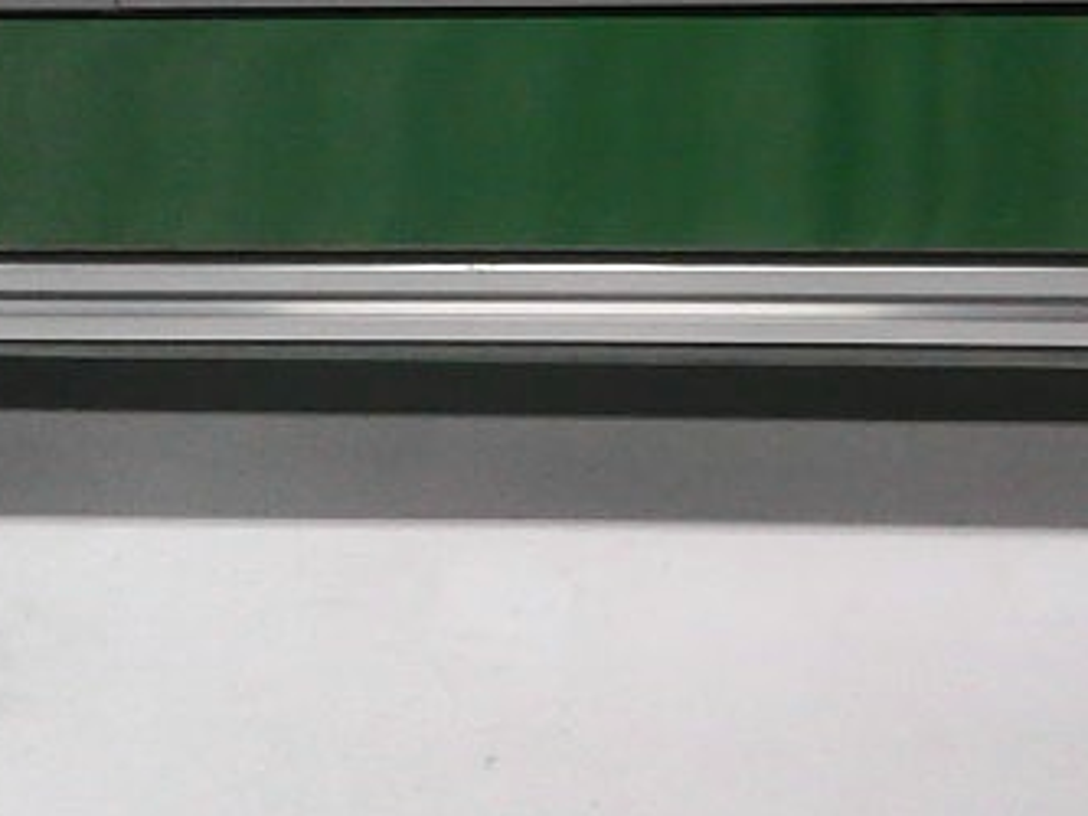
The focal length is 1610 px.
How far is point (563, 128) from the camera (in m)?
0.420
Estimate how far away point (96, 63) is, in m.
0.465
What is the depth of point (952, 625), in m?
0.345
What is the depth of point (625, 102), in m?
0.435
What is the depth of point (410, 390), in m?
0.430
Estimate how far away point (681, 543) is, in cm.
37.2
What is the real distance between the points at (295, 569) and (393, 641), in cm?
3.7
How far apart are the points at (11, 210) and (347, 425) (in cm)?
9.8
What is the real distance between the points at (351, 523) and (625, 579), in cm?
7.0
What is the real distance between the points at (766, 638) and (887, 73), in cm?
17.0
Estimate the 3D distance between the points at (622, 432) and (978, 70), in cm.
14.2
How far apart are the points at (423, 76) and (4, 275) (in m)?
0.125
